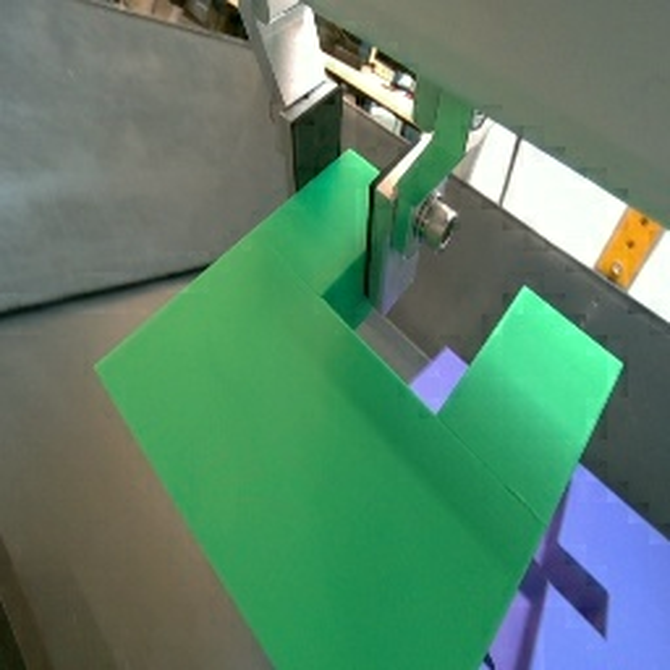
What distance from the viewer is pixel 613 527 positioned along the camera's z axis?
31.1 cm

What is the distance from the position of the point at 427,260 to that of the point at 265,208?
20.8cm

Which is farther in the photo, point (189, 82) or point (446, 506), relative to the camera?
point (189, 82)

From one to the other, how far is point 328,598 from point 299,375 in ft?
0.133

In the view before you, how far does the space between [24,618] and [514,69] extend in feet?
0.672

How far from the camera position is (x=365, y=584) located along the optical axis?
0.278 ft

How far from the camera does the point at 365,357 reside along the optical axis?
10.9 centimetres

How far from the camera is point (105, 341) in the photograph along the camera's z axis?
32.9 centimetres

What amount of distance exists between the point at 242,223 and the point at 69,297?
202 mm

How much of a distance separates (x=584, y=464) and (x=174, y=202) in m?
0.469

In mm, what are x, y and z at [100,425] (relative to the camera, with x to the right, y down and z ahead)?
(-156, 47, 279)

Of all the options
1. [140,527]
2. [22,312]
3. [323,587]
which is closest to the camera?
[323,587]

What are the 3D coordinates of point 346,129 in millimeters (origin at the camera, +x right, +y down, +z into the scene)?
(26, -206, 546)

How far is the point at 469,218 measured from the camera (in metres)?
0.457

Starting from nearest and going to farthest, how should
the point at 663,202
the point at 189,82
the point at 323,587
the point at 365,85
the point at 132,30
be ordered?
the point at 663,202
the point at 323,587
the point at 132,30
the point at 189,82
the point at 365,85

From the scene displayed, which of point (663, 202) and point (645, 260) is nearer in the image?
point (663, 202)

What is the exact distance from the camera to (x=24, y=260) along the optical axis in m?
0.315

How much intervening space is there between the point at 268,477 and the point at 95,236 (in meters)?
0.336

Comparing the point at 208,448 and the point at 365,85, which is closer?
the point at 208,448

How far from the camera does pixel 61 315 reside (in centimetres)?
32.9

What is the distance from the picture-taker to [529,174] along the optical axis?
511 millimetres

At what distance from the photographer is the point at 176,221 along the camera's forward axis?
41.9cm

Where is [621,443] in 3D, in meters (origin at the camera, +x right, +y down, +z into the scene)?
(0.288, 0.080, 0.397)
